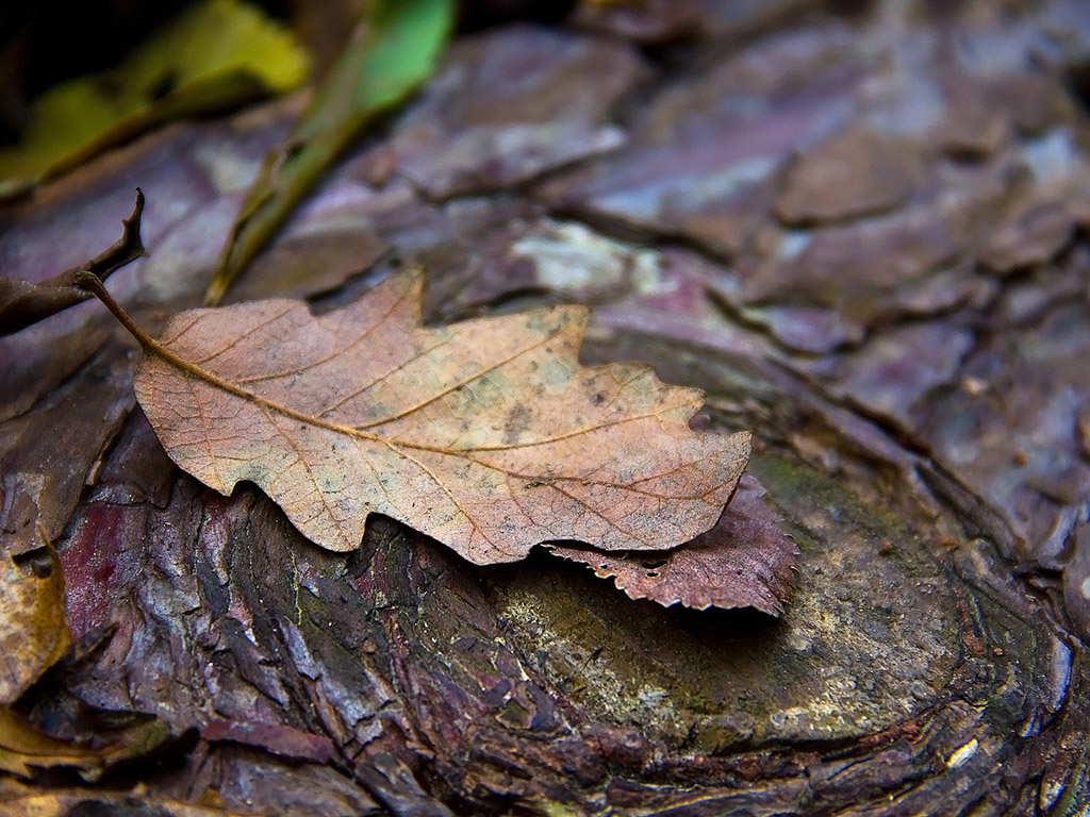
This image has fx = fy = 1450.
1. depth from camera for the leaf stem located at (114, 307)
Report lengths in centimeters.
About 17.0 cm
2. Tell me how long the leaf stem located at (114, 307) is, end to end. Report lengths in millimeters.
About 13 mm
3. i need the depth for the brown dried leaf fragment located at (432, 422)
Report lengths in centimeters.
About 17.4 cm
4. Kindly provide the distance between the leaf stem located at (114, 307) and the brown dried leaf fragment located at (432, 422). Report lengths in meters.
About 0.040 m
